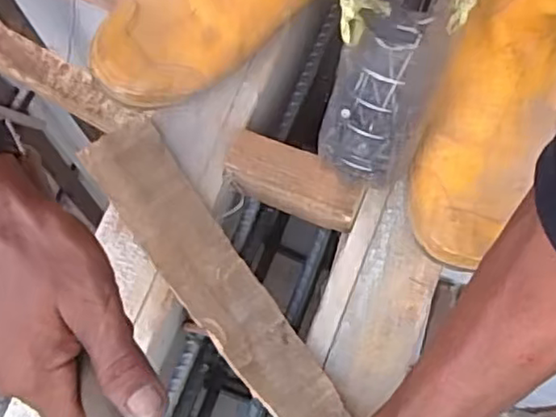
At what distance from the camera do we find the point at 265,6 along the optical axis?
461 millimetres

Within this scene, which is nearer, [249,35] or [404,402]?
[404,402]

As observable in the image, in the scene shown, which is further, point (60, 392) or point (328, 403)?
point (328, 403)

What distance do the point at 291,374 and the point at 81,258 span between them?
17.3 cm

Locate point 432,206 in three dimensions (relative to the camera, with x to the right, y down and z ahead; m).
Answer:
(0.104, -0.002, 0.427)

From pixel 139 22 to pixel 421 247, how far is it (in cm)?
26.1

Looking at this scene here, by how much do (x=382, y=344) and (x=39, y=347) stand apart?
0.770 feet

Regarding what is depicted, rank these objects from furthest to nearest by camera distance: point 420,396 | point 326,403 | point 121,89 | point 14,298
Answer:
point 121,89 → point 326,403 → point 420,396 → point 14,298

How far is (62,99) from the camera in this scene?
870 millimetres

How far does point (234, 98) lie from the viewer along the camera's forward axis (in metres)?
0.496

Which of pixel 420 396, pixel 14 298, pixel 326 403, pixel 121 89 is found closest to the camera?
pixel 14 298

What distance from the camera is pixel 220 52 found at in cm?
46.3

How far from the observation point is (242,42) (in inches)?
18.45

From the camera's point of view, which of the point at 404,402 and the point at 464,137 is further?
the point at 464,137

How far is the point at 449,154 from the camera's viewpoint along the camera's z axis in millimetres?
428

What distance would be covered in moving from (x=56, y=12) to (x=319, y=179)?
0.836m

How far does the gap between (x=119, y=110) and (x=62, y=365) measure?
0.614 m

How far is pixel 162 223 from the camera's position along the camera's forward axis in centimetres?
44.3

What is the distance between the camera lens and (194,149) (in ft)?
1.588

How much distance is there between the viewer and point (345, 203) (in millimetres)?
448

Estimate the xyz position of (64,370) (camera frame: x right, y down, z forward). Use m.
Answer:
(-0.100, 0.076, 0.299)

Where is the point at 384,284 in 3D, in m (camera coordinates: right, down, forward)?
(0.076, 0.054, 0.449)

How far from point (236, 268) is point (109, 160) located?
11.9cm
